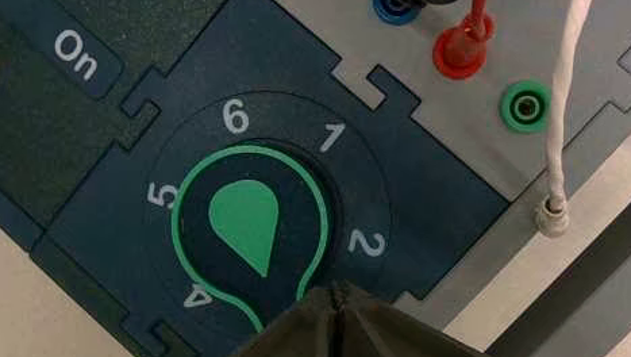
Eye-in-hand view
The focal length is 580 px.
* **the spot at (x=430, y=258) distance from lens:** 16.1 cm
* **the spot at (x=296, y=121) range from camera:** 16.5 cm
* **the spot at (x=277, y=238) z-depth:** 14.8 cm
* **range the spot at (x=33, y=191) to the spot at (x=296, y=121):** 8.5 cm
* **sensor-to-spot at (x=195, y=119) distance:** 16.8 cm
* **Distance (the spot at (x=277, y=238), the spot at (x=14, y=234)):** 9.0 cm
* **the spot at (x=10, y=65) depth value:** 17.5 cm
